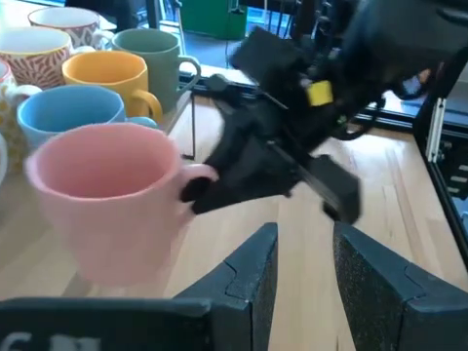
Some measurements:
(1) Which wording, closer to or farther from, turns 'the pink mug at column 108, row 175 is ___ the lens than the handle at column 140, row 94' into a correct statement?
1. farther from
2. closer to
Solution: 2
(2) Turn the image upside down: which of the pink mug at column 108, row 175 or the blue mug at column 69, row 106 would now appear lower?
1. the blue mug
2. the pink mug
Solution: 1
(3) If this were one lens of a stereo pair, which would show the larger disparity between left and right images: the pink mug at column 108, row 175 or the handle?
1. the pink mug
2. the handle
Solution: 1
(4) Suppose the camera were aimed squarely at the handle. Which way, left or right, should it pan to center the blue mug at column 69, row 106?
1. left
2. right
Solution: 1
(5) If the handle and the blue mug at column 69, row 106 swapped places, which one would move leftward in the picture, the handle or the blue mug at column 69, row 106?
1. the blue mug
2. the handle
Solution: 2
